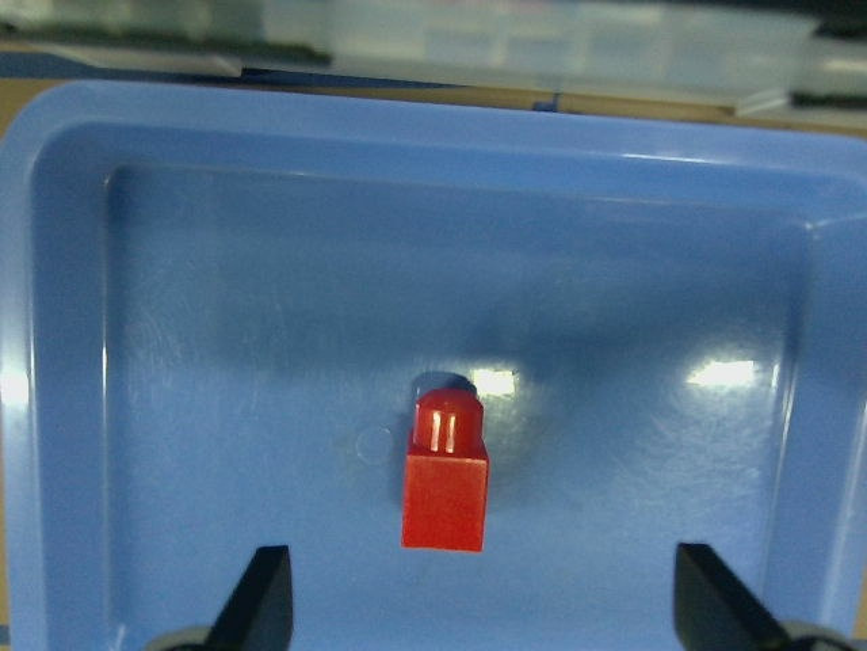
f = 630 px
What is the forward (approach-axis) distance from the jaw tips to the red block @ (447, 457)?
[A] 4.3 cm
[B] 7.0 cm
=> B
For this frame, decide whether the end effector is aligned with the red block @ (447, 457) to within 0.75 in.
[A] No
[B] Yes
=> B
